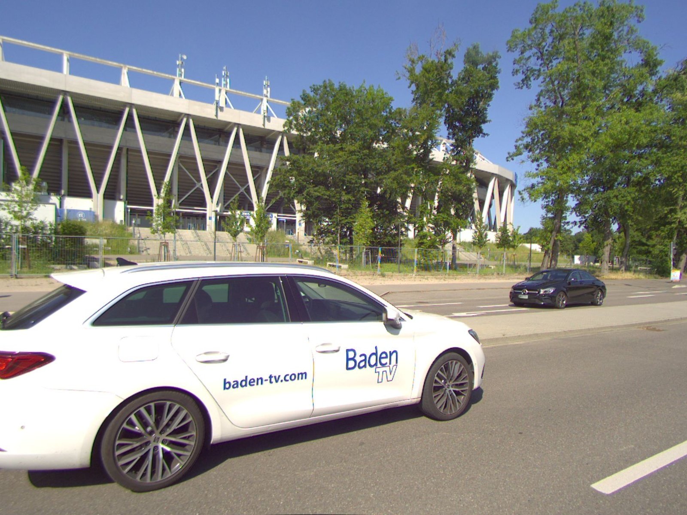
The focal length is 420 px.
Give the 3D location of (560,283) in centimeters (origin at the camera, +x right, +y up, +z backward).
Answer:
(785, -90, -1584)

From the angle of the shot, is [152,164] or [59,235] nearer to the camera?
[59,235]

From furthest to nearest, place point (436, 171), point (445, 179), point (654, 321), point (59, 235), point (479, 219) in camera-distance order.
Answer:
1. point (479, 219)
2. point (436, 171)
3. point (445, 179)
4. point (59, 235)
5. point (654, 321)

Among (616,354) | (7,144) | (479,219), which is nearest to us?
(616,354)

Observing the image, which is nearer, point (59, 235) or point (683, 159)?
point (59, 235)

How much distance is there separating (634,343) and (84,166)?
63899 millimetres

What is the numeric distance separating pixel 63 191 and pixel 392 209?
4884 cm

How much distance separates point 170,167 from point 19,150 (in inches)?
845

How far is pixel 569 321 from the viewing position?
10036mm

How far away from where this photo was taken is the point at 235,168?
78654 millimetres

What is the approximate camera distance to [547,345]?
766 centimetres

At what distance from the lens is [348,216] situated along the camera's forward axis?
134ft

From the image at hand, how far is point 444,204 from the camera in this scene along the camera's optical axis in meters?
38.3

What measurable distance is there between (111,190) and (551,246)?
70.6 m

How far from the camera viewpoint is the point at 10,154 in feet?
201

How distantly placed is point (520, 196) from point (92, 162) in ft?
212

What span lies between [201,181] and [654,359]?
65.7 m

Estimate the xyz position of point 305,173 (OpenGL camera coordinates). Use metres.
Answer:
(-3.89, 8.17, -42.48)

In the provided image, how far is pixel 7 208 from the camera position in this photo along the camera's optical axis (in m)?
24.0

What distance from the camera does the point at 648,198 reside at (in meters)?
40.5

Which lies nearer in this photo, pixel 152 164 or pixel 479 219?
pixel 479 219

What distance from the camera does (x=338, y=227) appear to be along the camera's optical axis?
46.3 metres

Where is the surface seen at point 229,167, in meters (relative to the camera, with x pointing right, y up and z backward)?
(-21.40, 16.20, -78.11)
